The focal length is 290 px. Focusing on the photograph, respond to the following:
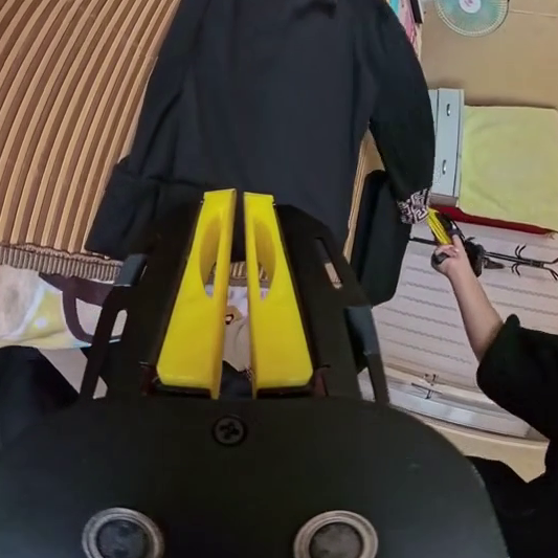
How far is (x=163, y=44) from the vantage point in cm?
17.2

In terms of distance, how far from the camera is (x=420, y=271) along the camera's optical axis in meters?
2.762

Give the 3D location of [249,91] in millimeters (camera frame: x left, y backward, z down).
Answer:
(30, -285, -209)

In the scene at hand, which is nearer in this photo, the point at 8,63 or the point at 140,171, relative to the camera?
the point at 8,63

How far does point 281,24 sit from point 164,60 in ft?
0.745

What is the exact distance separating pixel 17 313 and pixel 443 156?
272.3 cm

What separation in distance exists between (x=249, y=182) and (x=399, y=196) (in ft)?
1.992

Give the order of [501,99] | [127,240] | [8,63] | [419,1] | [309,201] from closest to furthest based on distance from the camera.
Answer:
[8,63], [127,240], [309,201], [419,1], [501,99]

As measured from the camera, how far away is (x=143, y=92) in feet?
0.600

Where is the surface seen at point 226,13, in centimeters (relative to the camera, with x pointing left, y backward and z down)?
(4.5, -20.2, -25.2)

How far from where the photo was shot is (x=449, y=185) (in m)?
2.137

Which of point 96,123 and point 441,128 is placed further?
point 441,128

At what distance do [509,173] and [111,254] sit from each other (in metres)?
2.951

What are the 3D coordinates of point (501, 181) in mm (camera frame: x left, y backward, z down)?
(-1971, -2088, -700)

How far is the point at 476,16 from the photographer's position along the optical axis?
3.116 ft

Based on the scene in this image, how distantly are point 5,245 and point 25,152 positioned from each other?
62 millimetres

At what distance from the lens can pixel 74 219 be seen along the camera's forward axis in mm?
173

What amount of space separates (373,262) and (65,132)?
80.5 cm

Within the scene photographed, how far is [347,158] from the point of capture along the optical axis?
572mm

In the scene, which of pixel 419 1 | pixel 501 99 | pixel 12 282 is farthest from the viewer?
pixel 501 99

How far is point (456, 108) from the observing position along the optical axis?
206.9cm

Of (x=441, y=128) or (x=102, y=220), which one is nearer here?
(x=102, y=220)

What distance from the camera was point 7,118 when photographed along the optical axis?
0.109 m
